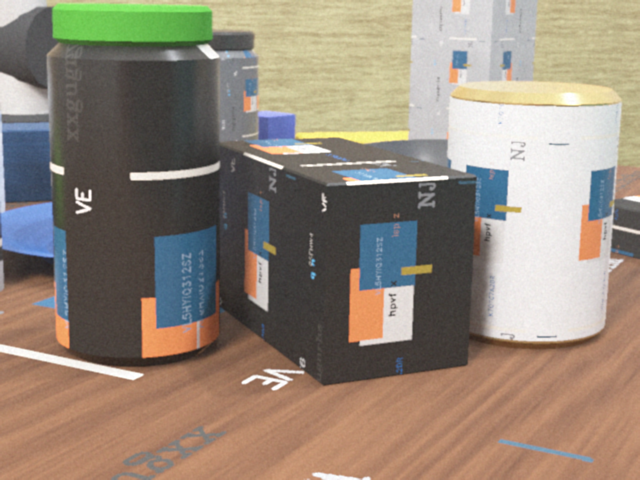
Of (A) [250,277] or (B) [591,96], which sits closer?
(B) [591,96]

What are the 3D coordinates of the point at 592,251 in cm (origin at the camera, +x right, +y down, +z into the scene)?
(11.6, 0.5, 47.7)

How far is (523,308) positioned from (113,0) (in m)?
2.697

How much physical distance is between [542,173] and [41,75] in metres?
0.663

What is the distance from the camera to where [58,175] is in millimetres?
441

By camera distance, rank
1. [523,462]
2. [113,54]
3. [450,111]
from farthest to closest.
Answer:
[450,111] > [113,54] > [523,462]

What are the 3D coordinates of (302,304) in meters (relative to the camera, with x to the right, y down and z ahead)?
(-0.007, 0.026, 0.444)

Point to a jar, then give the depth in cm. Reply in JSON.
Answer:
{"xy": [135, 181], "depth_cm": 42.8}

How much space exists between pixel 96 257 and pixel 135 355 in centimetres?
4.2

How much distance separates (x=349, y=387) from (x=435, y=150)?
0.405 metres

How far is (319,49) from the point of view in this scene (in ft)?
10.743

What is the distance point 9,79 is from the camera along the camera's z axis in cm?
102.4

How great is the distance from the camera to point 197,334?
1.492 ft

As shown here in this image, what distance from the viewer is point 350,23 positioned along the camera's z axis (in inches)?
129.82

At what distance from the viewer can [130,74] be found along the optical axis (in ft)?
1.375

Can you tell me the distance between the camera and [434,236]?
17.27 inches

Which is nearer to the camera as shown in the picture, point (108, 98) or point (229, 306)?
point (108, 98)

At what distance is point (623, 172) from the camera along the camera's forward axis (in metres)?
0.981
